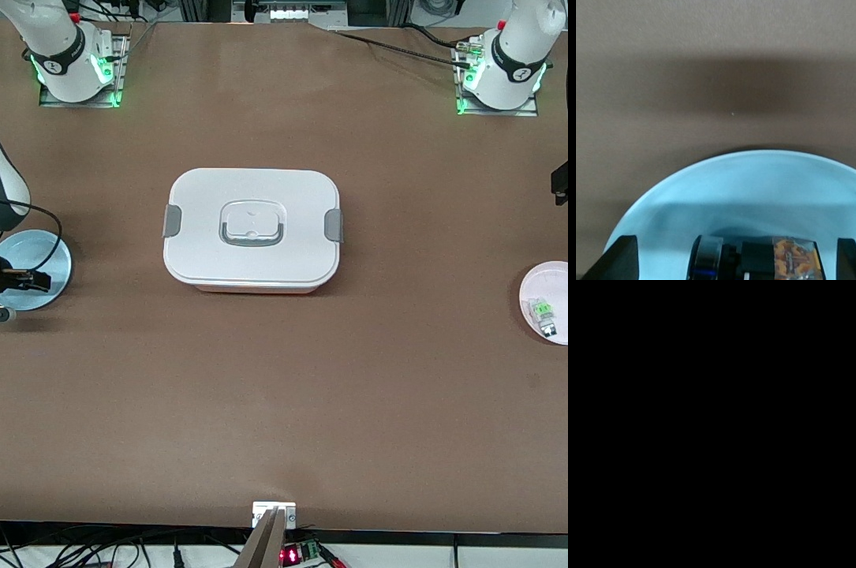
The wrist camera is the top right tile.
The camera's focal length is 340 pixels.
Does the end effector have to travel left to line up with the light blue plate at (769, 174)?
(1) Yes (2) No
(2) No
How far ahead of the fingertips, along the approach axis, is the light blue plate at (769, 174)? (Unit: centimeters)
1.9 cm
Tell me whether the light blue plate at (769, 174) is above or below the gripper axis in the wrist view, and how far.
(1) up: 3.1 cm (2) down: 3.1 cm
(1) up: 3.1 cm
